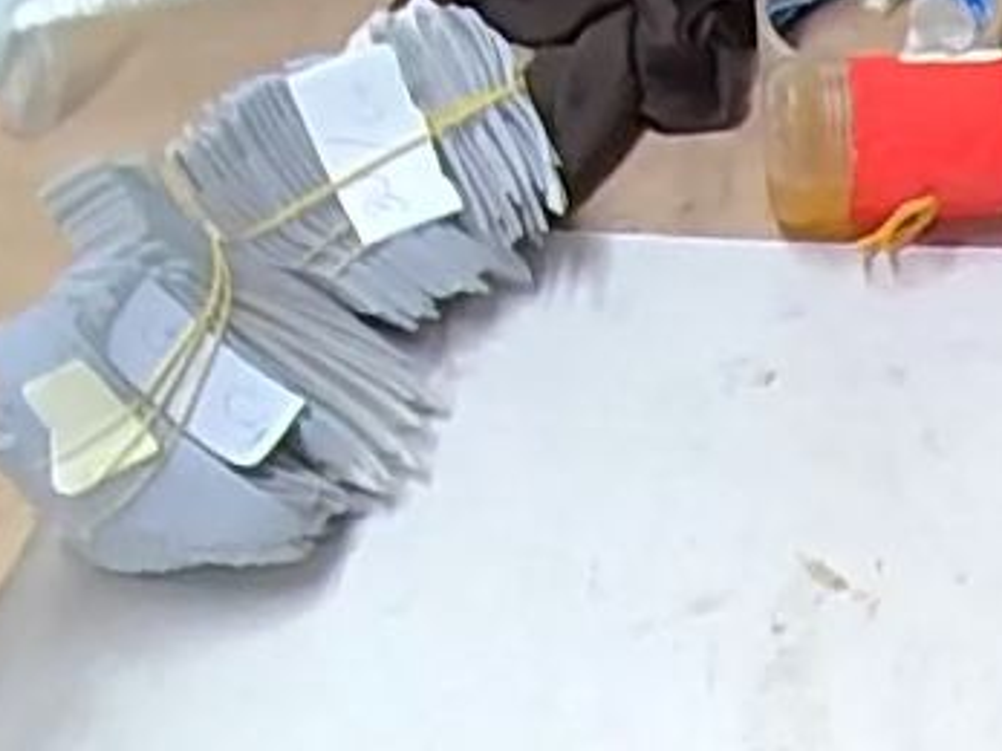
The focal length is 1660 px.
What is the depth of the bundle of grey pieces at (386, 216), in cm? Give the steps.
Edges: (199, 214), (515, 50)
Real size: about 10.5 cm
Size in the image = sqrt((515 - 199)^2 + (214 - 50)^2) = 356 px
Distance = focal length * real size / size in the image = 1660 * 10.5 / 356 = 49.0 cm
